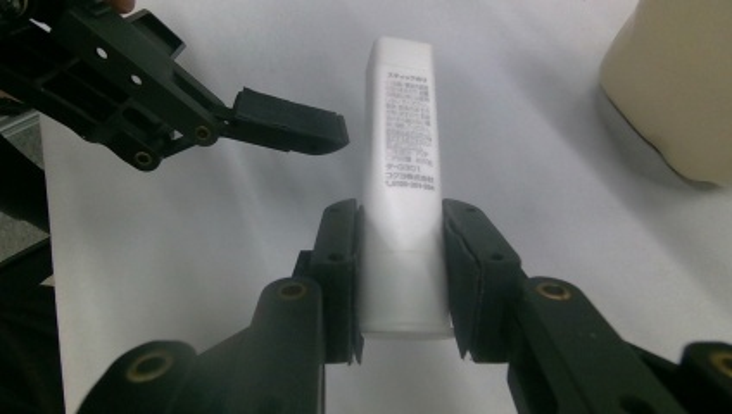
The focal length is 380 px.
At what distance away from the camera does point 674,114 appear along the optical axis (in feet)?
0.480

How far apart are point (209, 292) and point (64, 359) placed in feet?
0.229

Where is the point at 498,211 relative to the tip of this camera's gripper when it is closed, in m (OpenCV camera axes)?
(0.051, -0.004, 0.055)

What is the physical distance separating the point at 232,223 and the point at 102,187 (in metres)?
0.078

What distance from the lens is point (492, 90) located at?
0.191 m

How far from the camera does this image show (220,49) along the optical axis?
0.223 metres

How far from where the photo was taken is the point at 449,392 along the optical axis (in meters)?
0.144

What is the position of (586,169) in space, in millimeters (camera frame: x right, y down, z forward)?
(101, -17, 170)

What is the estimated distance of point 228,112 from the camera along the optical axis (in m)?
0.121

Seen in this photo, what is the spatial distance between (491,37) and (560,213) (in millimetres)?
105

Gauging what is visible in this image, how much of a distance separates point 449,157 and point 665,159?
93 millimetres

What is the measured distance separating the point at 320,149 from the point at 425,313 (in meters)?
0.074

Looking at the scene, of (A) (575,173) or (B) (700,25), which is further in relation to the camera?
(A) (575,173)

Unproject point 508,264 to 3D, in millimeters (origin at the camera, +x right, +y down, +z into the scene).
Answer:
(26, 11, 67)

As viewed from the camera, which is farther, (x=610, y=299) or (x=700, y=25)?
(x=610, y=299)

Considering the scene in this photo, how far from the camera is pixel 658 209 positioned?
6.31 inches

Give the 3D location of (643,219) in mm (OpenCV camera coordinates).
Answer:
(119, 6, 159)

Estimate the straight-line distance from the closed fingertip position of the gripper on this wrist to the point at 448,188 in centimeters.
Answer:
7.0

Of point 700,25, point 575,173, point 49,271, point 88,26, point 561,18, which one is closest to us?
point 88,26

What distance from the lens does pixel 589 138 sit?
0.176 meters

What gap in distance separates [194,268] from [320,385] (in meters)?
0.145

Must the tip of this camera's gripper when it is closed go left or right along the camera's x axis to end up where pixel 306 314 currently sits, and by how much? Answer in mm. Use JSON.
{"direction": "left", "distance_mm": 18}

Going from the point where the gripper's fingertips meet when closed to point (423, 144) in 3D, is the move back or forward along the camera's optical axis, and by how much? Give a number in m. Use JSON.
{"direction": "back", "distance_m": 0.027}

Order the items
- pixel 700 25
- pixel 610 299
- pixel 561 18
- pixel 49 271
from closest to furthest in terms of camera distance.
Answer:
pixel 700 25, pixel 610 299, pixel 561 18, pixel 49 271

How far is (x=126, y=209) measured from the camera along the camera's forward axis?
0.189 m

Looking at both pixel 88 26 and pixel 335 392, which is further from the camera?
pixel 335 392

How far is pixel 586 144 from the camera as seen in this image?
0.175 metres
